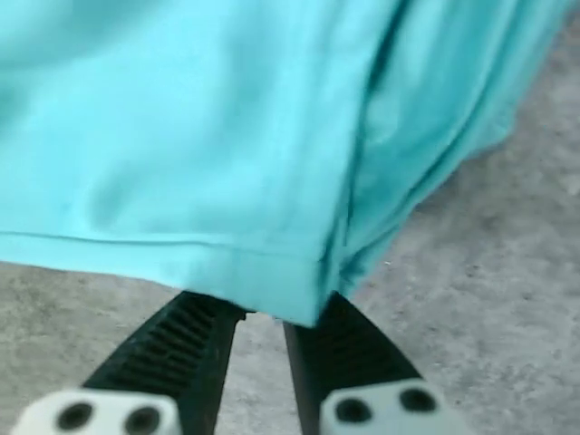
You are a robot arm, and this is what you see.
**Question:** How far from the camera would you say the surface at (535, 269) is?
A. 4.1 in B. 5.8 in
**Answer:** B

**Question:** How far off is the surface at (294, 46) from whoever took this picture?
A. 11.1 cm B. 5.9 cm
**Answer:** A

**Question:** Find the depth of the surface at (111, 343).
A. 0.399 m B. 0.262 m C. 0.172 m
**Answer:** C

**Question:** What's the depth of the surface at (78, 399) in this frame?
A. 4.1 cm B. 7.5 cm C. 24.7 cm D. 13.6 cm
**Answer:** B

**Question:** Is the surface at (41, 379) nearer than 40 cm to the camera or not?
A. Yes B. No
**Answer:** A

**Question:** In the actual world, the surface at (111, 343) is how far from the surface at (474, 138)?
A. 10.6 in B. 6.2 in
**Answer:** B

